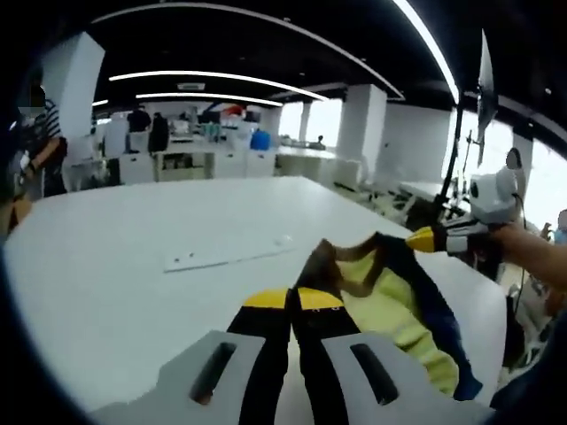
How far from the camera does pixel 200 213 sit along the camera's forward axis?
503 millimetres

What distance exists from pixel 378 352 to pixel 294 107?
6.573 meters

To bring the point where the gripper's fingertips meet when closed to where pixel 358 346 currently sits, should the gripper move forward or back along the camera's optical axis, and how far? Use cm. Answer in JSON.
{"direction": "back", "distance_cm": 7.0}

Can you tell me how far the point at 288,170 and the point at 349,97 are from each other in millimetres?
2464

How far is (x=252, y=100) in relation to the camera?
5537mm

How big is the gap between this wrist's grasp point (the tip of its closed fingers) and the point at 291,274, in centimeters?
22.4

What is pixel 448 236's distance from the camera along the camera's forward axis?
0.191 m

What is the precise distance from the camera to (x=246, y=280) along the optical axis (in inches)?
12.01

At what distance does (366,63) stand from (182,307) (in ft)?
13.520

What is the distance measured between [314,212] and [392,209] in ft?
6.666

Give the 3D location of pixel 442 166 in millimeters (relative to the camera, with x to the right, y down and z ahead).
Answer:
(3353, -972, 3109)

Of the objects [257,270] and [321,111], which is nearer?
[257,270]

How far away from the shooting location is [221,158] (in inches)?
78.61

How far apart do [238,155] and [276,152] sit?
58.0 cm

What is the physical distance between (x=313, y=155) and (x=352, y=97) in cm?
232.6

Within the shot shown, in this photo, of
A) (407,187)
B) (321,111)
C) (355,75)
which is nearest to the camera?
(407,187)

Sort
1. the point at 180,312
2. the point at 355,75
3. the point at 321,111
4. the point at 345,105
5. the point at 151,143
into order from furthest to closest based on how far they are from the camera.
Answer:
1. the point at 321,111
2. the point at 345,105
3. the point at 355,75
4. the point at 151,143
5. the point at 180,312

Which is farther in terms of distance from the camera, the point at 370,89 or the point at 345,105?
the point at 345,105

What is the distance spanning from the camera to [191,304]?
0.754 feet

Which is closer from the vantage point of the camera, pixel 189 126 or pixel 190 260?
pixel 190 260

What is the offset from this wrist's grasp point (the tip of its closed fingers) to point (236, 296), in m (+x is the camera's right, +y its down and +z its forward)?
(-0.084, 0.086, 0.142)

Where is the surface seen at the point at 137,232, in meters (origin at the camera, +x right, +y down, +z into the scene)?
(-0.385, 0.057, 0.353)

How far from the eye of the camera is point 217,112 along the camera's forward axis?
194.49 inches

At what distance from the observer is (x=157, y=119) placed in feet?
4.724

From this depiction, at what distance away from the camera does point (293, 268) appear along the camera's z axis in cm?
35.5

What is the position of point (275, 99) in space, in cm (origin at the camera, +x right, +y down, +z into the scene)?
(-55.5, -391.1, 587.0)

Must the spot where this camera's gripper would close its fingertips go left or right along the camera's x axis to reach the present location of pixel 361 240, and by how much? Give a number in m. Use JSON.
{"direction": "right", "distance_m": 0.198}
